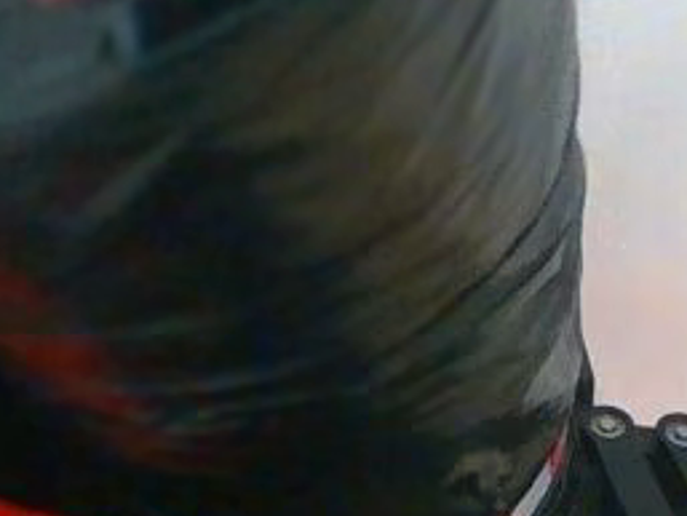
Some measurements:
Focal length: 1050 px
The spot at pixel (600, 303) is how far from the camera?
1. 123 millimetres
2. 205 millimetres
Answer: 2.
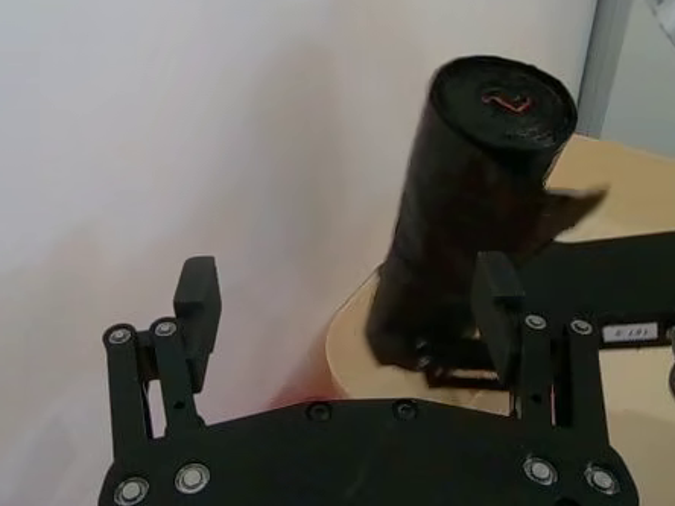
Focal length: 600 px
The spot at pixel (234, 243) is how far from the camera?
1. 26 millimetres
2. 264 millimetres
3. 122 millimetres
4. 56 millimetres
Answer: 2.
